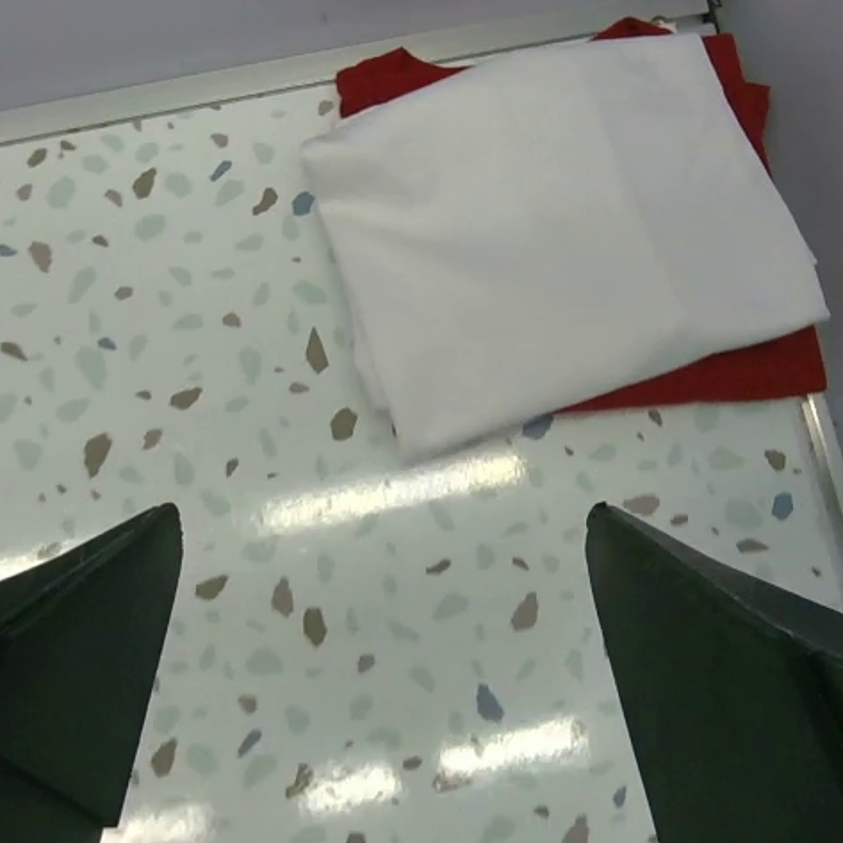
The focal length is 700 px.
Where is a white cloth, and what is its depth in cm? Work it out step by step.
Position in the image: (558, 223)
Edge pixels: (348, 296), (756, 157)
Span in the image = √((756 − 348)² + (296 − 157)²) = 431 px
Actual span ≈ 23.8 cm
Depth = focal length × actual span / span in the image = 700 × 23.8 / 431 = 38.7 cm
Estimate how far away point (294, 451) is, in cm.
39.6
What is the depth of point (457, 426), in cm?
35.4
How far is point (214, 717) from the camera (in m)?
0.38
